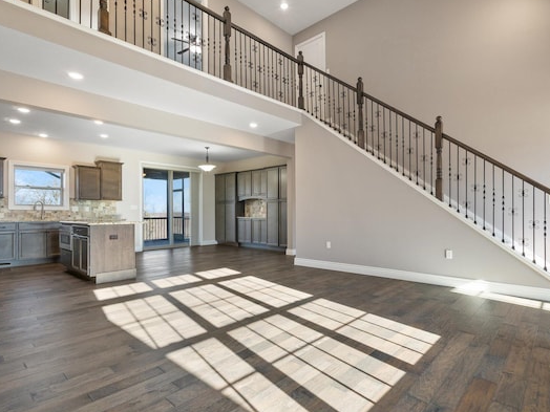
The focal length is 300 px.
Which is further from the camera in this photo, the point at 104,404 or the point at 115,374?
the point at 115,374

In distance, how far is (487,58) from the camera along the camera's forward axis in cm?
467

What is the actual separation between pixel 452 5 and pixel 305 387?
20.9 ft

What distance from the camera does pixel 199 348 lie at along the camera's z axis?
236cm

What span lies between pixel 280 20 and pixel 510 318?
7.74m

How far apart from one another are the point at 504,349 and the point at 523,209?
3.12 m

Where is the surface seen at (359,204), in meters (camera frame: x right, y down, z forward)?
(1.46, -0.02, 5.00)

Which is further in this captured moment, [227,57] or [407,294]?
[227,57]

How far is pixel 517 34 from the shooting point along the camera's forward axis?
4.40m

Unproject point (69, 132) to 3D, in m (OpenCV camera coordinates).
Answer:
(-4.07, -1.47, 6.37)

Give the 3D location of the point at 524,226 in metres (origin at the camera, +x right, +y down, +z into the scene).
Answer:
(3.82, 0.32, 4.30)

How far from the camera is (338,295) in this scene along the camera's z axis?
3.72 meters

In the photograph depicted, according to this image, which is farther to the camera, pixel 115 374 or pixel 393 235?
pixel 393 235

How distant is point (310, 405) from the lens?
1.61m

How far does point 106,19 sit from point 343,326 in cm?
433

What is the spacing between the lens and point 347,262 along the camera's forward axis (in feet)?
17.0

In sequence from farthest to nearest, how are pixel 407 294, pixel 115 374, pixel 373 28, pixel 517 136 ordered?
1. pixel 373 28
2. pixel 517 136
3. pixel 407 294
4. pixel 115 374

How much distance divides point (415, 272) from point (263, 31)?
21.6 feet

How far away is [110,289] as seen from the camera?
428 centimetres

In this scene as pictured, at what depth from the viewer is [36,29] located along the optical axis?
3.10 metres

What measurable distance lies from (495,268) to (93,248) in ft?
18.6

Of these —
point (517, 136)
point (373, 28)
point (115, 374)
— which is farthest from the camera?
point (373, 28)

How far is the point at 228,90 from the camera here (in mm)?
4580
